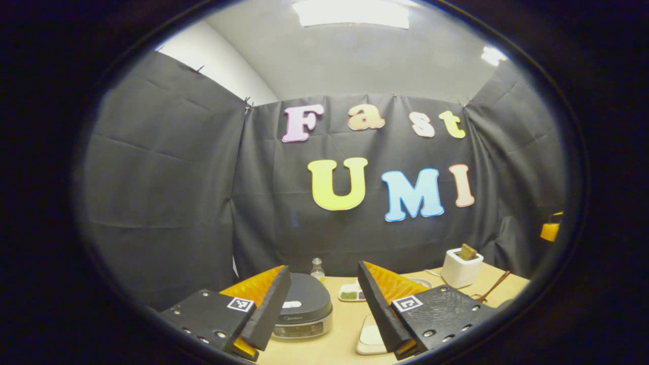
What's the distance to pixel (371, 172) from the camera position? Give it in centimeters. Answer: about 88.8 centimeters
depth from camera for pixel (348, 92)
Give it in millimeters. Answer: about 2402 millimeters
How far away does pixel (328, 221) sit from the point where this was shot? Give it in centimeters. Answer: about 86.1 centimeters
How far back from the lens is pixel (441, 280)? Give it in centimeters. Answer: about 50.6 centimeters
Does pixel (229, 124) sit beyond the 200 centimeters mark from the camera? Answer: no
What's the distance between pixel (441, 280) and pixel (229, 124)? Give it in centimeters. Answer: about 176.9 centimeters
